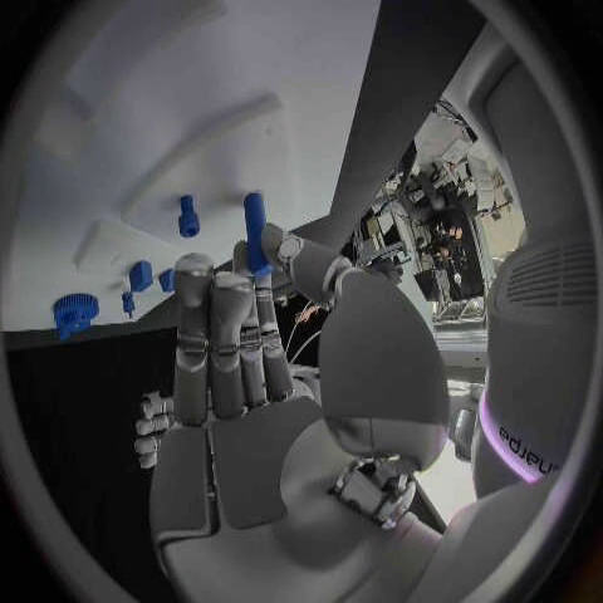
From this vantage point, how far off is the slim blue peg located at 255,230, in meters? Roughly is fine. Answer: Roughly 0.11 m from the viewpoint.
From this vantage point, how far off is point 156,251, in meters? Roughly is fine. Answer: Roughly 0.12 m from the viewpoint.
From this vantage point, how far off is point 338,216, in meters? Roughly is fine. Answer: Roughly 0.25 m from the viewpoint.
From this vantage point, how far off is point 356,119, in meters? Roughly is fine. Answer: Roughly 0.09 m from the viewpoint.
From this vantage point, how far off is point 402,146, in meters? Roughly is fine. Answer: Roughly 0.12 m from the viewpoint.
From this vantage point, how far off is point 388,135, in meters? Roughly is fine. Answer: Roughly 0.11 m from the viewpoint.
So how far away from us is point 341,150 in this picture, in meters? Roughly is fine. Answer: I'd estimate 0.11 m.
